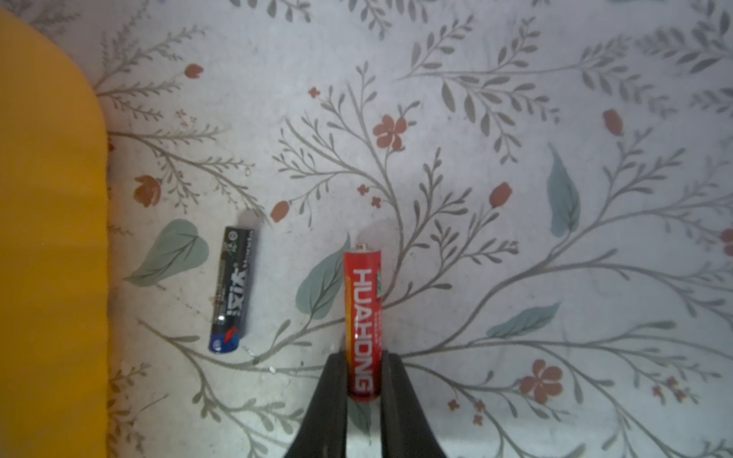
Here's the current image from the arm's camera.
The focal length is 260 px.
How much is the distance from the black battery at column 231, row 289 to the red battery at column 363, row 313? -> 4.8 centimeters
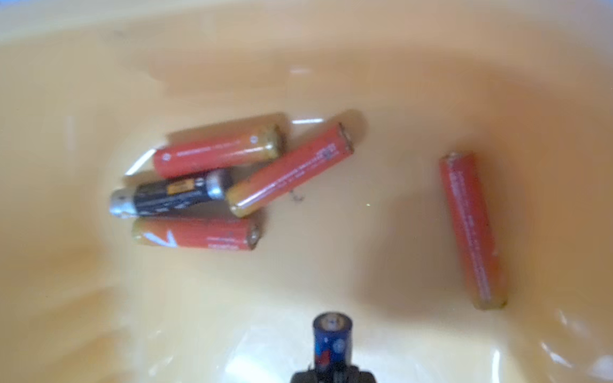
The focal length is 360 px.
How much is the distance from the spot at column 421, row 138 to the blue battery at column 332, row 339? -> 6.3 centimeters
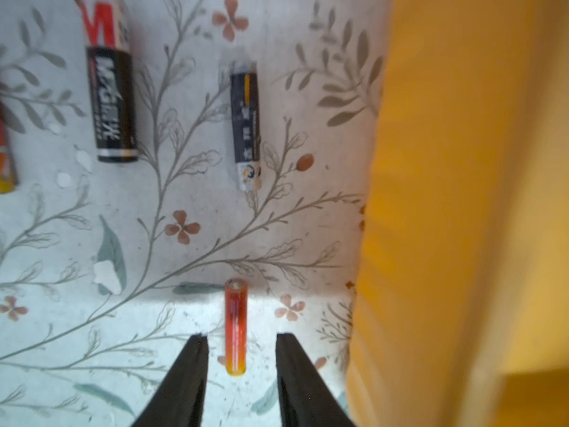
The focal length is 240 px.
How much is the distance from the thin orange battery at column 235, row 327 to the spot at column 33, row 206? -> 9.7 centimeters
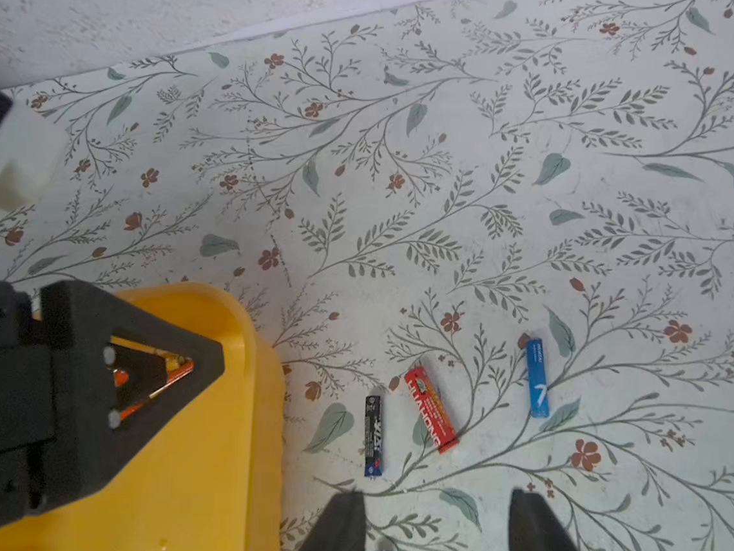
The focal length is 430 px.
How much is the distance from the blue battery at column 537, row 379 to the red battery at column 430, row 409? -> 6.5 centimeters
